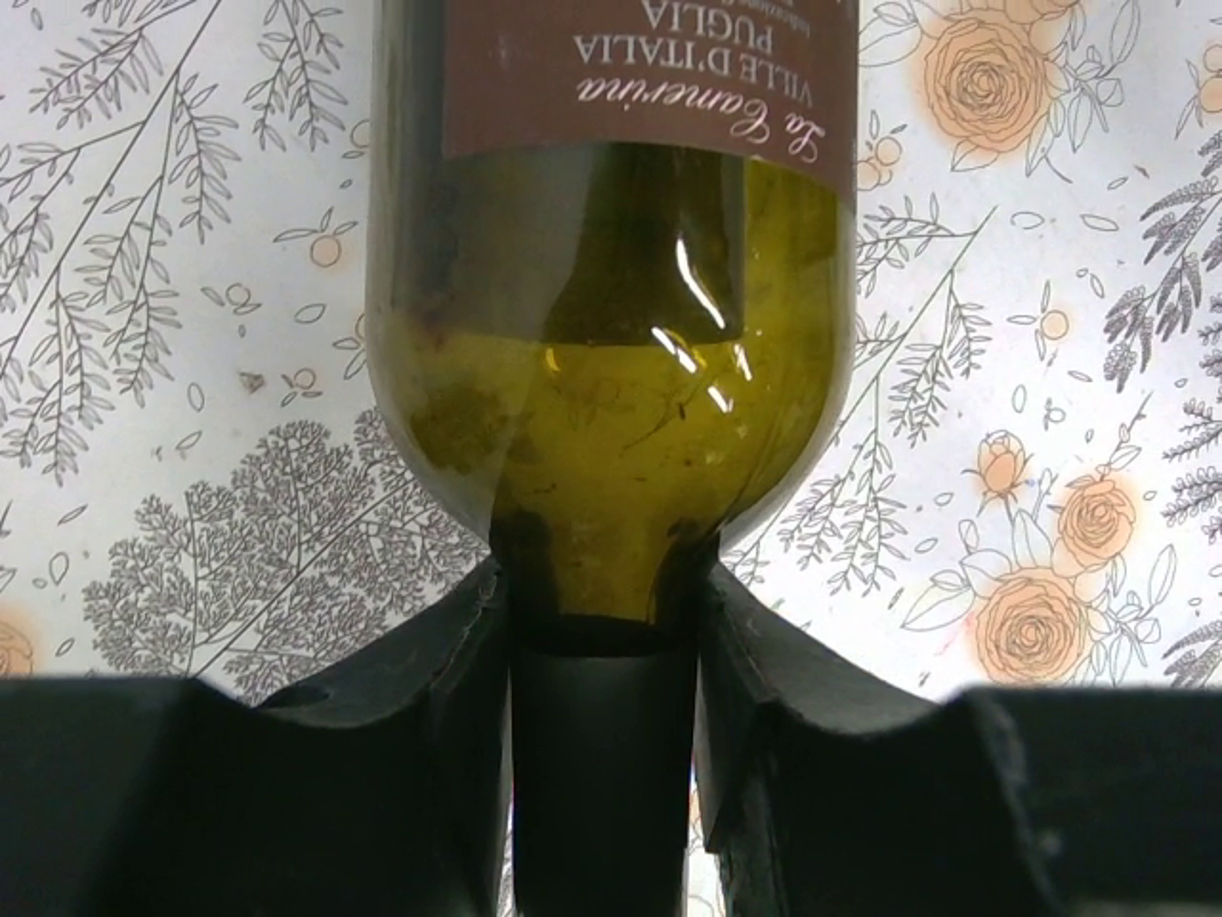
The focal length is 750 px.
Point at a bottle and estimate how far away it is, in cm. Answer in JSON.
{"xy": [608, 310], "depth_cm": 8.6}
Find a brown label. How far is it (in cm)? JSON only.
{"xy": [745, 77], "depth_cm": 8.4}
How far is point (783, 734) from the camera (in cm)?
6.3
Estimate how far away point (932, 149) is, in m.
0.224
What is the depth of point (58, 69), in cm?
19.4
